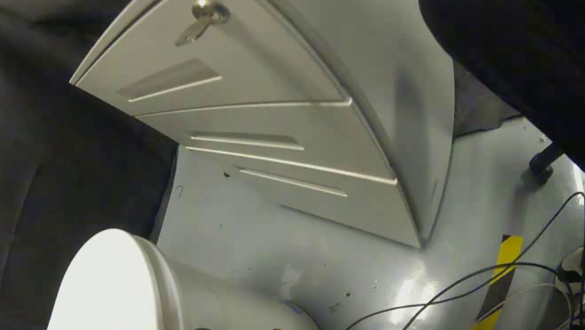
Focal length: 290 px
Taking point (319,285) as the reference, point (170,159) is farther away by 30.6 in.
From the camera's viewpoint, the farther of point (110,192) and point (425,300) is point (110,192).
Point (120,154) appears at a camera distance of 40.3 in.
Measured in 3D, the distance from point (109,177) to point (425,300) is 43.3 in.
The picture puts point (109,177) at a depth of 37.7 in.
The depth of point (109,12) is 26.1 in.
Measured point to point, point (319,285) and point (109,12) are 39.9 in apart.
